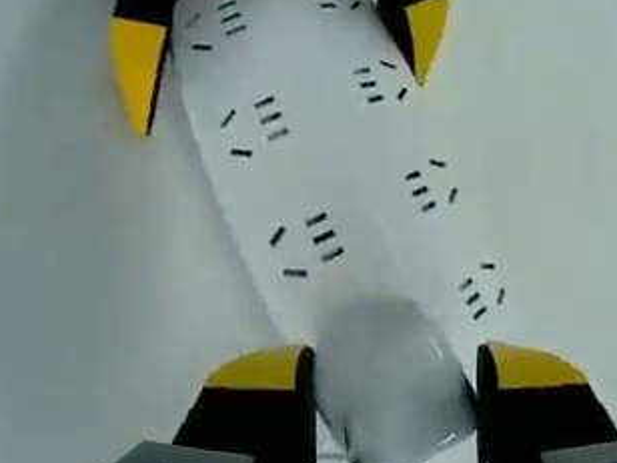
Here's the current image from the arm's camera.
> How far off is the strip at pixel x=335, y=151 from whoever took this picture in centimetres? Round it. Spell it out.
Fifteen centimetres.
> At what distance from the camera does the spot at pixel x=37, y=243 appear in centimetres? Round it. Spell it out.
Sixteen centimetres.
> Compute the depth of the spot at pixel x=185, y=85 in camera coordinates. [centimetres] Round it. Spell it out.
Sixteen centimetres.
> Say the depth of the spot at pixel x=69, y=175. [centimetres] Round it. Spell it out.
Sixteen centimetres.
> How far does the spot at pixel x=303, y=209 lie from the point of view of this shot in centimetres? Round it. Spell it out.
Fifteen centimetres.
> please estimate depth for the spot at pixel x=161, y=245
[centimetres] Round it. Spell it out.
Seventeen centimetres.
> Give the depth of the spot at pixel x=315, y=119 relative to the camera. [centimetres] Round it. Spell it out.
Fifteen centimetres.
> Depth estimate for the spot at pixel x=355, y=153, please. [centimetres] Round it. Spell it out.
Fifteen centimetres.
